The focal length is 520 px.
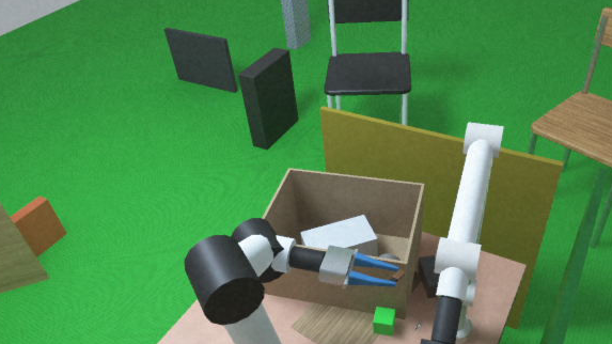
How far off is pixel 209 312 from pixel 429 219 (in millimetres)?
1224

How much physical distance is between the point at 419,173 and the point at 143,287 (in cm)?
135.1

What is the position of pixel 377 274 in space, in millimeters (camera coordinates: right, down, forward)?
(176, 251, 1248)

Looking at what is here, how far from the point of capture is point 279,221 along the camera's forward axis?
148.4 cm

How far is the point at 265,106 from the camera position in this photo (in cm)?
291.6

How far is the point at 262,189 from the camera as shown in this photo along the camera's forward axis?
109.09 inches

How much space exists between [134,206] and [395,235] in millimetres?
1695

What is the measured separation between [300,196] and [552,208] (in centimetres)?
147.3

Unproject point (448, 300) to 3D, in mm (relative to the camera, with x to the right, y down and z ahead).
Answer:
(239, 217, 849)

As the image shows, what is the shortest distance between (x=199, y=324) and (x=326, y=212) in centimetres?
49.7

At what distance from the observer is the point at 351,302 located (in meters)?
1.35

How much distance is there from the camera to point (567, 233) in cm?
229.2

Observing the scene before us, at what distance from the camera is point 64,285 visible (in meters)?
2.38

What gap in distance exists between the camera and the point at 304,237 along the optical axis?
1.47 meters

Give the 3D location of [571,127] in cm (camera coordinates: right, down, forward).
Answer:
(112.8, -18.8, 215.0)

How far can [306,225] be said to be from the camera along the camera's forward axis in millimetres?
1643

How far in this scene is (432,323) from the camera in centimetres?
131.1
